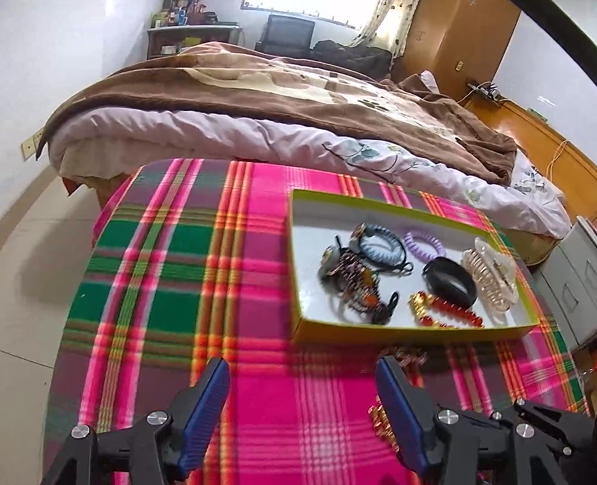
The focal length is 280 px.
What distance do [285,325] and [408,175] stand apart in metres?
0.573

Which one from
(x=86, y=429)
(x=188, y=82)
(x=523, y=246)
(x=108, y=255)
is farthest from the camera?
(x=523, y=246)

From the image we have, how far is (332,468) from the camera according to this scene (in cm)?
13.0

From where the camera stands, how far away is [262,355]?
179 mm

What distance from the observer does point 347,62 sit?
6.631ft

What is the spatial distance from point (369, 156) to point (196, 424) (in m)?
0.650

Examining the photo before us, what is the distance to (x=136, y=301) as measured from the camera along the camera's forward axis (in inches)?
7.26

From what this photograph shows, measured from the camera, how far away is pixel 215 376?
9.6 centimetres

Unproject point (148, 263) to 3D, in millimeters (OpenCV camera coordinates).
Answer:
(-126, 13, 213)

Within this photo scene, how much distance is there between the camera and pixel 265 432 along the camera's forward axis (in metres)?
0.140

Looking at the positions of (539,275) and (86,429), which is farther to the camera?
(539,275)

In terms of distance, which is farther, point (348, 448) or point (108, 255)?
point (108, 255)

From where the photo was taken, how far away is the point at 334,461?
133 mm

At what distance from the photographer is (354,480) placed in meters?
0.125

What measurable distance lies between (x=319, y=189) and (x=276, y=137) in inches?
12.08

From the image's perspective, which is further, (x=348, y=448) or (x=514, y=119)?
(x=514, y=119)

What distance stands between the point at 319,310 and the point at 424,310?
0.310 ft

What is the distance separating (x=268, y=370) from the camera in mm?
172

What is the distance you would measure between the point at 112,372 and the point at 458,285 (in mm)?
331

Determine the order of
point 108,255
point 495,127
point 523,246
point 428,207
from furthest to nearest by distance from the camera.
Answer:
point 495,127, point 523,246, point 428,207, point 108,255

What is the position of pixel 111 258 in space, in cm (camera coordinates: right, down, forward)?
(-16.3, 0.8, 20.7)

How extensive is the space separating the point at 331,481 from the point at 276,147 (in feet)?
1.944

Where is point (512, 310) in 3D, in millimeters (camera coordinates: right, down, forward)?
(261, 72, 264)
